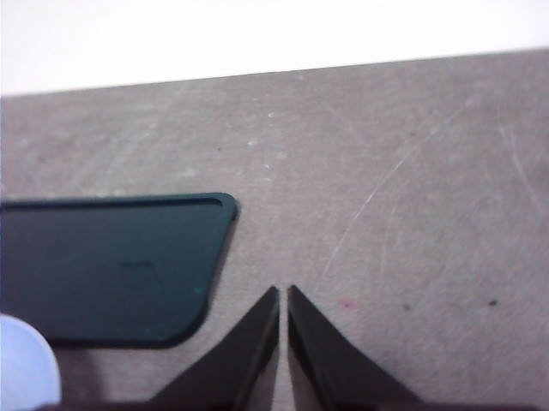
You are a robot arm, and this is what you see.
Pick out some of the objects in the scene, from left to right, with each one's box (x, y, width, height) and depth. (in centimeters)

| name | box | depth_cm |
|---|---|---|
| light blue round object | [0, 314, 61, 97] | 22.2 |
| dark green tray | [0, 194, 237, 153] | 29.2 |

